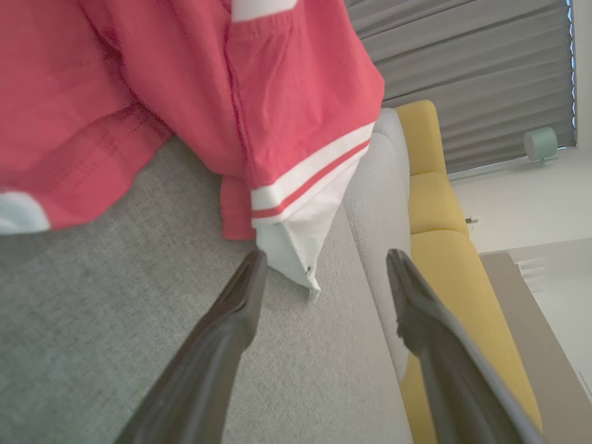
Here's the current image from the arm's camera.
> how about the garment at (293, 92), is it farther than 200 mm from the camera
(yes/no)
No.
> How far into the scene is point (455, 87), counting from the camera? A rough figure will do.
Approximately 3122 mm.
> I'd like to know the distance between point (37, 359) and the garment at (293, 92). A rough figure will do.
Straight line: 125 mm.
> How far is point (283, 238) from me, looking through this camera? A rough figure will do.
Point (283, 238) sits about 146 mm away.
